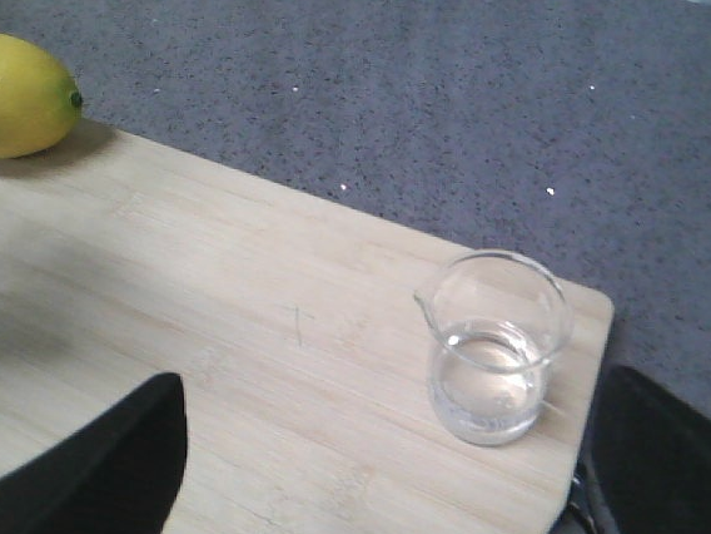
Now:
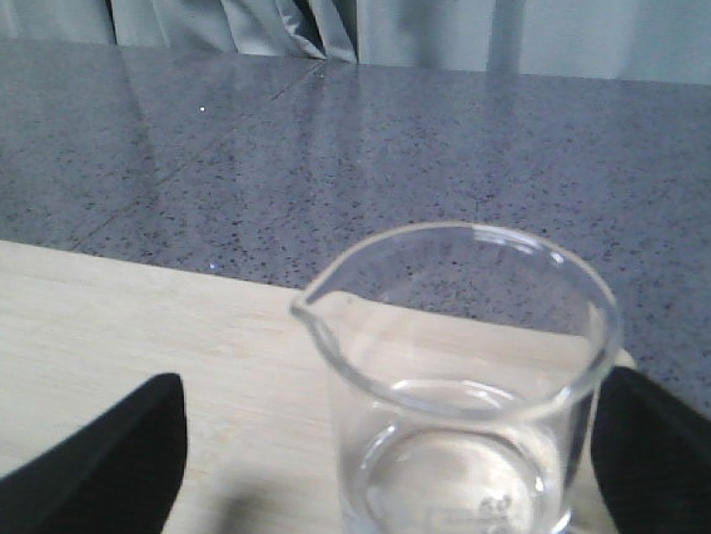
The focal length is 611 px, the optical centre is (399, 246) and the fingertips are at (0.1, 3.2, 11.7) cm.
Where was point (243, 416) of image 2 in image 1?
[373, 314]
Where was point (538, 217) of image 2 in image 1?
[587, 166]
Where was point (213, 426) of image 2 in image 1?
[356, 317]
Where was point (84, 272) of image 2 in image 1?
[267, 195]
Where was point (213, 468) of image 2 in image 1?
[358, 342]
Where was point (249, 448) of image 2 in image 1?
[377, 334]
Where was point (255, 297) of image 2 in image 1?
[377, 229]
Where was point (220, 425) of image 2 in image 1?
[360, 317]
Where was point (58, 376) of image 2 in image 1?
[265, 273]
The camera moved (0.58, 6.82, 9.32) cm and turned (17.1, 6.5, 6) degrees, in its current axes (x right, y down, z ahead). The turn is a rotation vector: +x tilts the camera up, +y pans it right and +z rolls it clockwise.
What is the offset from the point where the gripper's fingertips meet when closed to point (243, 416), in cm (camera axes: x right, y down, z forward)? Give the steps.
Same point in image 1: (373, 314)
Lens distortion: small
Without the rotation = (373, 314) rotated by (-17.1, -6.5, -6) degrees = (316, 519)
Parallax in y = 519 - 416 = 103 px
Pixels from centre = 519 - 246 = 273 px
Depth = (focal length × move down - pixels from centre × move ahead) / parallax = (611 × 6.82 - 273 × 9.32) / 103 = (4167.02 - 2544.36) / 103 = 1622.66 / 103 = 15.8 cm
Right of the camera = (x - centre x) × depth / focal length = (243 - 399) × 15.8 / 611 = -4.0 cm
Down from the camera = (y - centre y) × depth / focal length = (416 - 246) × 15.8 / 611 = 4.4 cm
Offset = (right, down, depth) - fingertips = (-4.0, 4.4, 15.8) - (0.1, 3.2, 11.7) = (-4.1, 1.2, 4.1) cm
Between the fingers? no
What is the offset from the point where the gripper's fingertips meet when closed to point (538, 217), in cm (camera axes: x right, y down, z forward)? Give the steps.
Same point in image 1: (587, 166)
Lens distortion: small
Without the rotation = (587, 166) rotated by (-17.1, -6.5, -6) degrees = (514, 334)
Parallax in y = 334 - 217 = 117 px
Pixels from centre = 334 - 246 = 88 px
Depth = (focal length × move down - pixels from centre × move ahead) / parallax = (611 × 6.82 - 88 × 9.32) / 117 = (4167.02 - 820.16) / 117 = 3346.86 / 117 = 28.6 cm
Right of the camera = (x - centre x) × depth / focal length = (538 - 399) × 28.6 / 611 = 6.5 cm
Down from the camera = (y - centre y) × depth / focal length = (217 - 246) × 28.6 / 611 = -1.4 cm
Offset = (right, down, depth) - fingertips = (6.5, -1.4, 28.6) - (0.1, 3.2, 11.7) = (6.4, -4.6, 16.9) cm
Between the fingers? no
